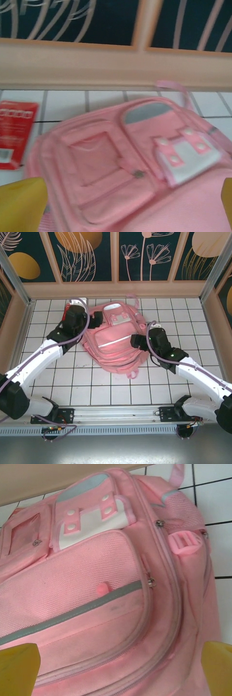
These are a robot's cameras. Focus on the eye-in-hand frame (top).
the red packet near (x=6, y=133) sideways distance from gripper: 25.2 centimeters left.
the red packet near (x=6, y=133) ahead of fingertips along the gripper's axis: 25.5 centimeters.
